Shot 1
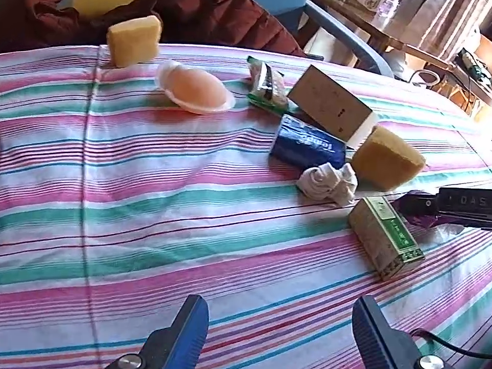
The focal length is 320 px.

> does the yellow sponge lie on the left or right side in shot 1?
right
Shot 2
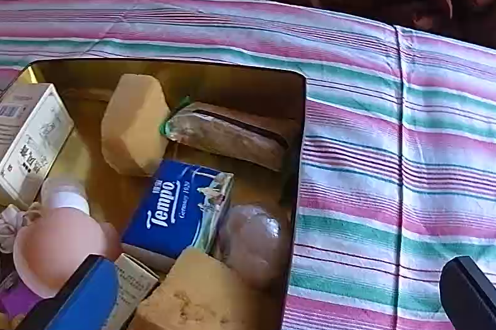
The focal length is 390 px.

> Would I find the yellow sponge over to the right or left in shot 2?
left
